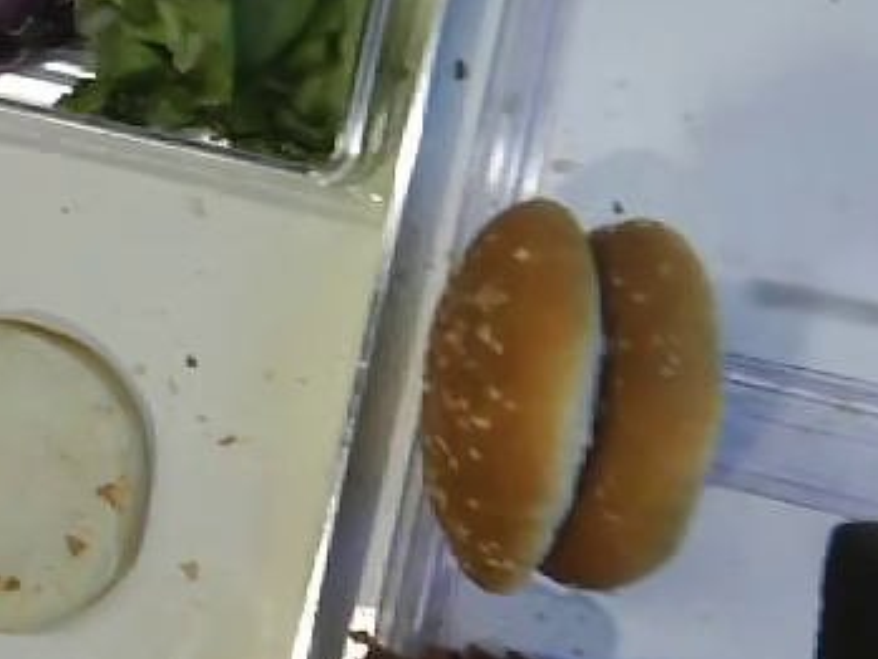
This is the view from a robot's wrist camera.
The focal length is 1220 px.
How far away from the fingertips is the buns at (564, 396)? No need to be exact. Say it as you would aloud.
Fourteen centimetres

